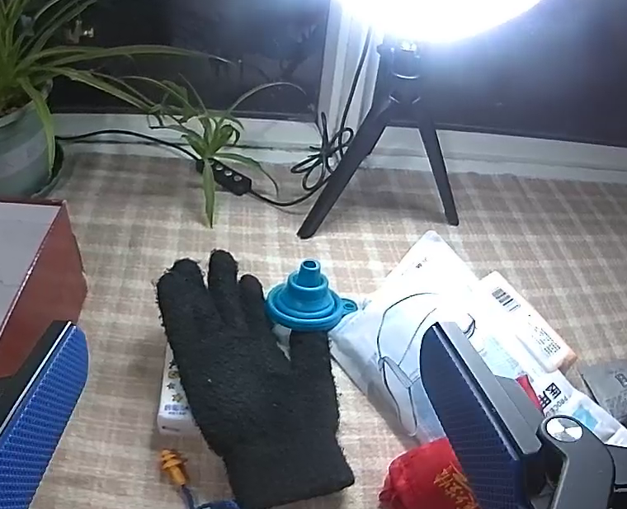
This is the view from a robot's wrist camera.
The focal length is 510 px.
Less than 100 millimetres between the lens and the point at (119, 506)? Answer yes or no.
No.
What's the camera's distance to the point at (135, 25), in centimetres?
Looks like 48.1 centimetres.
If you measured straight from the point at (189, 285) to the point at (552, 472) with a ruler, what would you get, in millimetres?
That's roughly 304 millimetres.
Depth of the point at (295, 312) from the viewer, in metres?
Roughly 0.385 metres.
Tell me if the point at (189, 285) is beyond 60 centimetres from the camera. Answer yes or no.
No.
